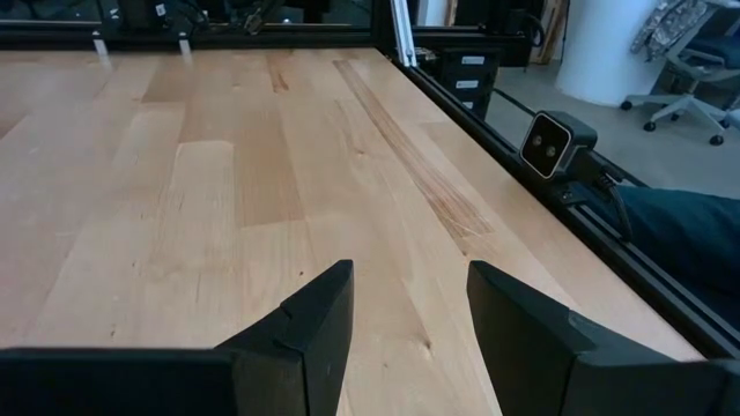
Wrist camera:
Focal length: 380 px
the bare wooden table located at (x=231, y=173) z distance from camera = 355 mm.
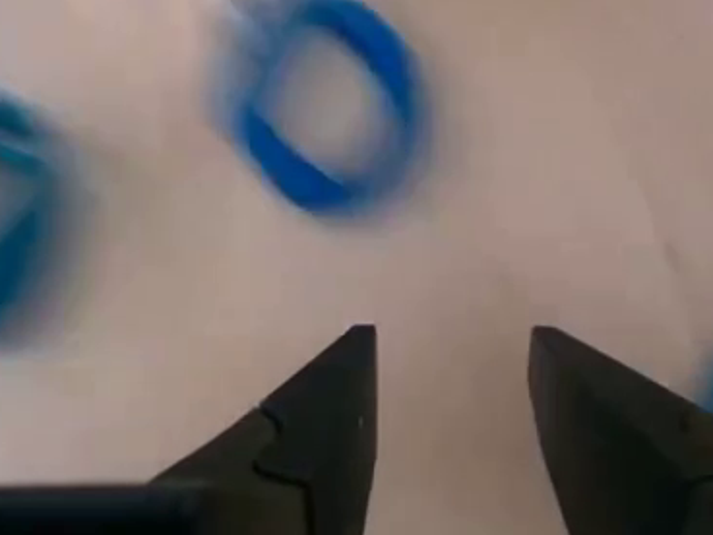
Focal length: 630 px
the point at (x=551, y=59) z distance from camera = 142 mm.
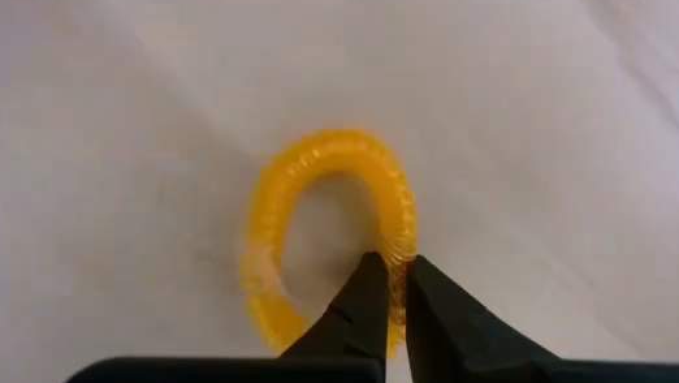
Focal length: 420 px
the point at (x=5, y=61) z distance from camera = 110 mm.
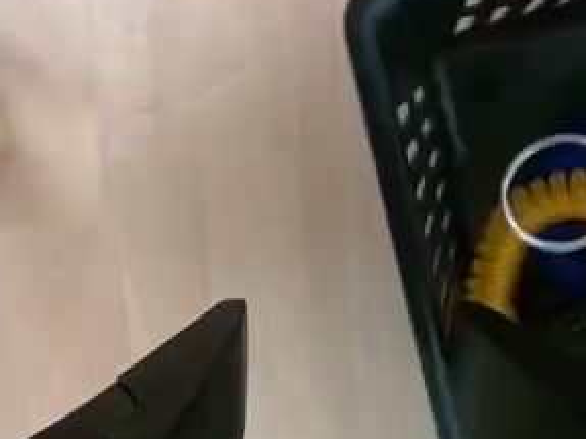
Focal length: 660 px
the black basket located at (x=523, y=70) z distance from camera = 172 mm.
